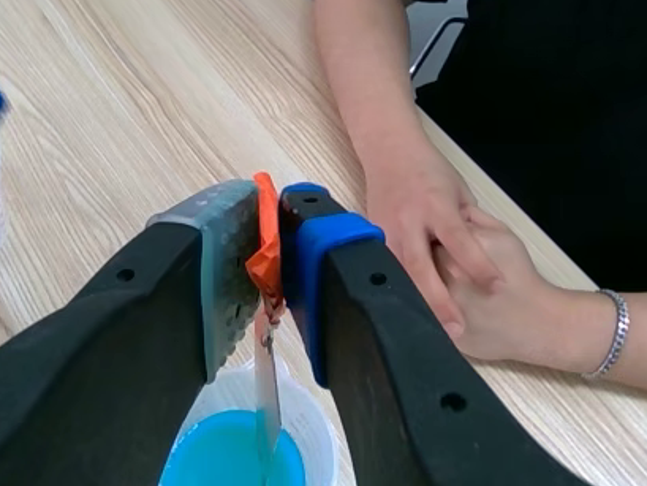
nearest to cam (the surface at (290, 45)|the surface at (222, 444)): surface at (222, 444)
farthest of the surface at (413, 402) and the surface at (151, 13): surface at (151, 13)
distance between the surface at (587, 184) and the surface at (151, 13) (centimeters): 44.8
